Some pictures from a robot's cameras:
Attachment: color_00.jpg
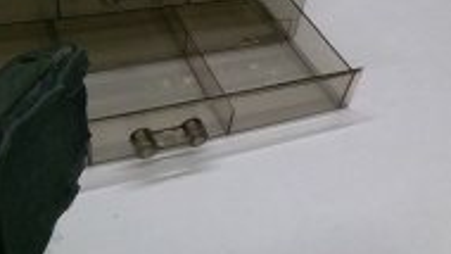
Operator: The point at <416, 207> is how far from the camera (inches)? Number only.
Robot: 10.0
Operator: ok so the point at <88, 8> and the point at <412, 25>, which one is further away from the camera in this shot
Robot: point at <412, 25>
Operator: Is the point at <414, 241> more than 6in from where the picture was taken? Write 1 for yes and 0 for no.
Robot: 1
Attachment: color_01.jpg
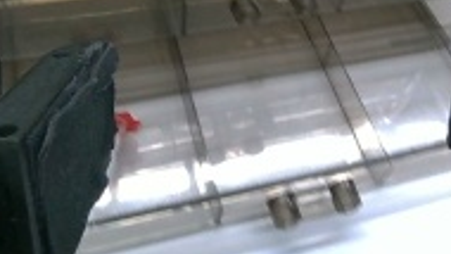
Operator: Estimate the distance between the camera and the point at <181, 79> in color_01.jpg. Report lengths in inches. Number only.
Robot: 9.6
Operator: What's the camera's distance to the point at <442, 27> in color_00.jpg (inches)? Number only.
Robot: 15.2
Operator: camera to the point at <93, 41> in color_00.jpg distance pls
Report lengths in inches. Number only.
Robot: 11.9
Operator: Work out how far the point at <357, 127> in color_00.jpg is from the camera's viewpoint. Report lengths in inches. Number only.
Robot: 11.4
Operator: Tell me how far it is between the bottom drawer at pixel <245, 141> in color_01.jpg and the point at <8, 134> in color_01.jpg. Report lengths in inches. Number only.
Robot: 6.3
